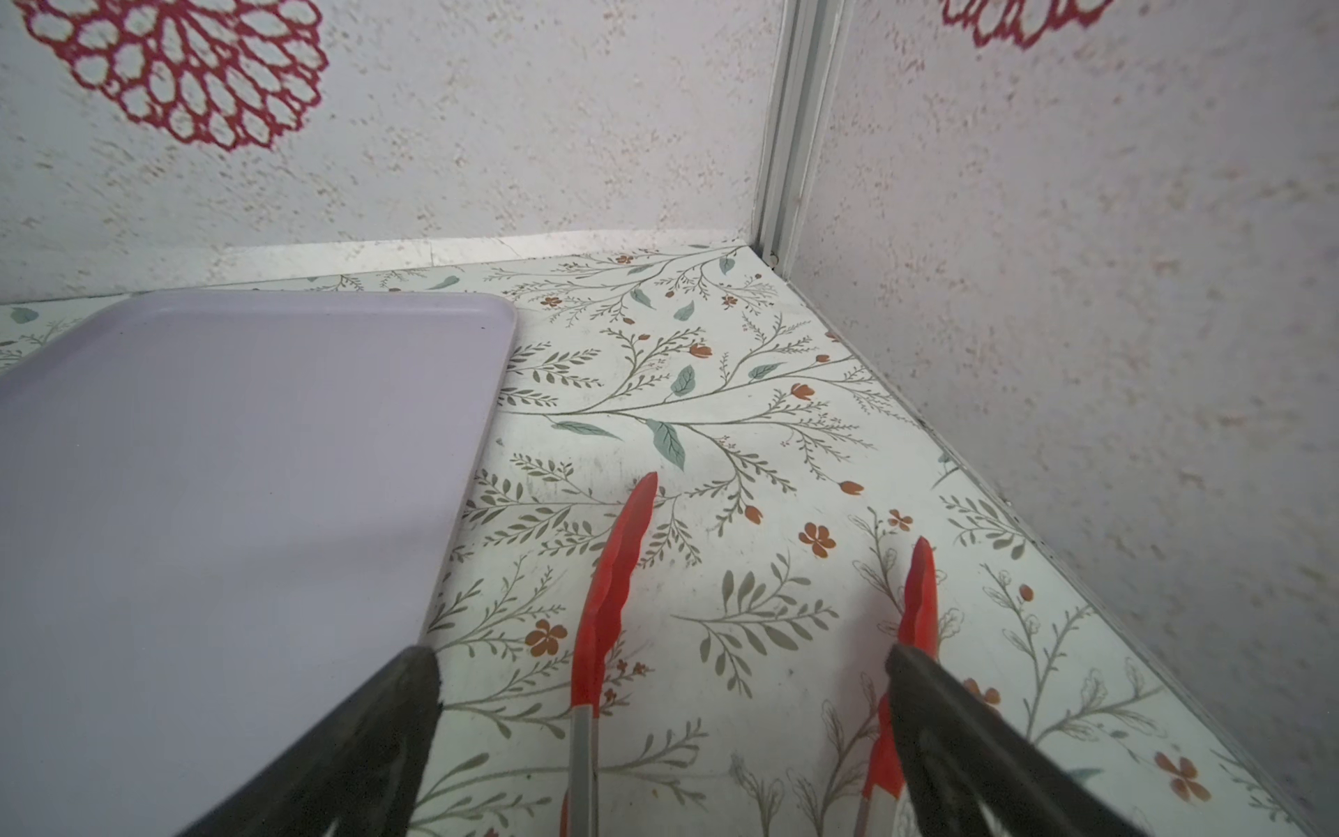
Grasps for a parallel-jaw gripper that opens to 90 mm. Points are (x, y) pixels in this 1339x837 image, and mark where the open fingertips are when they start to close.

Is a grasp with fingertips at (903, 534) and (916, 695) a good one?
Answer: Yes

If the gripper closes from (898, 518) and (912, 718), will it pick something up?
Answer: Yes

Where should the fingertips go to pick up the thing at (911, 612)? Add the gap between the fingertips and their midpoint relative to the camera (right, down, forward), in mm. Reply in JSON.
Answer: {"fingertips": [[872, 591], [948, 616]], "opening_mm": 30, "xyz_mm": [101, 76, 194]}

